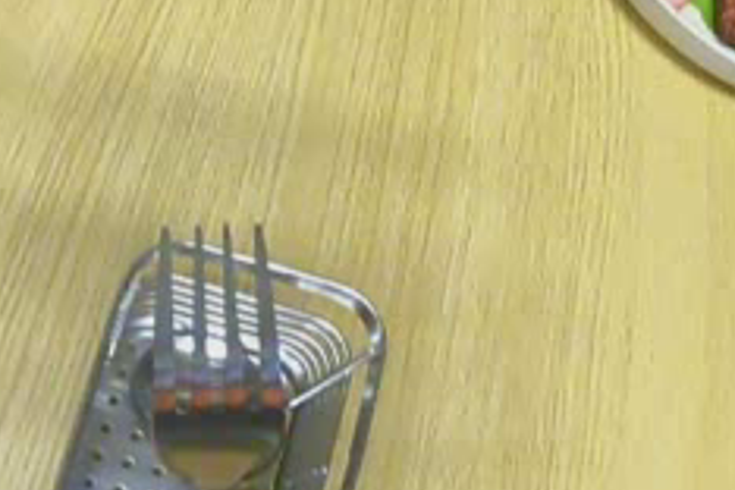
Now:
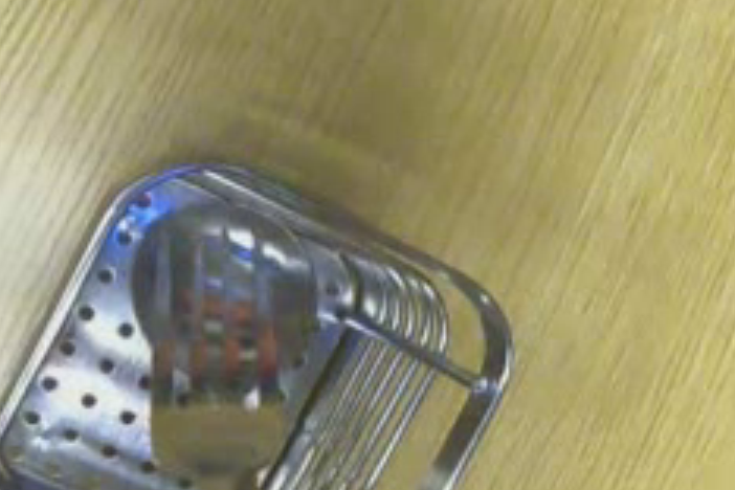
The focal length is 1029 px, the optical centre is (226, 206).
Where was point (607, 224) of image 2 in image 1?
[468, 317]
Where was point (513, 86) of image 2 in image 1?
[371, 235]
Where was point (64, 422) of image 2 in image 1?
out of view
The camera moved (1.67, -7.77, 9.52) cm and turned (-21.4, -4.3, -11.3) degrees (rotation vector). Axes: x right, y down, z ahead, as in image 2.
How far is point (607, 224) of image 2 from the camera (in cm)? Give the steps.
Match in image 1: (468, 317)
Lens distortion: too large to triangulate
Estimated depth ≈ 27.1 cm
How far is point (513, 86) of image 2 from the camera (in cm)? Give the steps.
Match in image 1: (371, 235)
Lens distortion: too large to triangulate
Estimated depth ≈ 26.9 cm
